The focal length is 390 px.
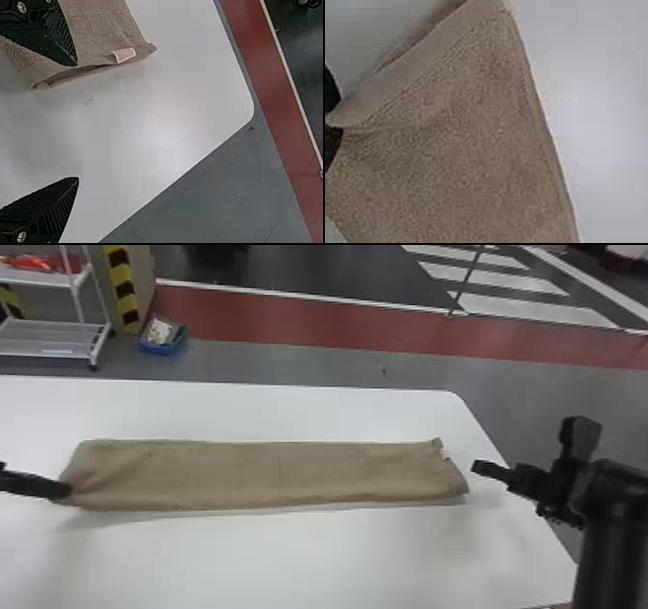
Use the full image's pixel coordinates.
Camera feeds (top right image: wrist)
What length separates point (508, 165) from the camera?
32.3cm

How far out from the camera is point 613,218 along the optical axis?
1.324 ft

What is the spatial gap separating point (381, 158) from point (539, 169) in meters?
0.14

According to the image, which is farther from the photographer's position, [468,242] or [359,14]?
[468,242]

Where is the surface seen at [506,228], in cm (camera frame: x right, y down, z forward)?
(1.7, 9.3, 33.8)

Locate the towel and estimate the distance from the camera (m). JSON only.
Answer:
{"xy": [468, 165], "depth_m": 0.305}

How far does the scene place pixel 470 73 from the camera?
283mm

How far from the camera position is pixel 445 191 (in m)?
0.30

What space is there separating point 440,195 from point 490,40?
0.12 metres

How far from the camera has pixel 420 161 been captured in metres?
0.29

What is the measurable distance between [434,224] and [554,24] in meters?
0.19

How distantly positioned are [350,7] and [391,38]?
3.3cm

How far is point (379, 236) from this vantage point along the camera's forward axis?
11.34 inches

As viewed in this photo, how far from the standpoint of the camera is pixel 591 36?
332 millimetres

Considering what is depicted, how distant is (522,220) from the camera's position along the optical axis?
34.5 centimetres

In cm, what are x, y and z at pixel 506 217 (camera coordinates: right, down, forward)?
(1.6, 8.2, 33.5)

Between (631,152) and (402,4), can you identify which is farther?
(631,152)

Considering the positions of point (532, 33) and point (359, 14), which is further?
point (532, 33)
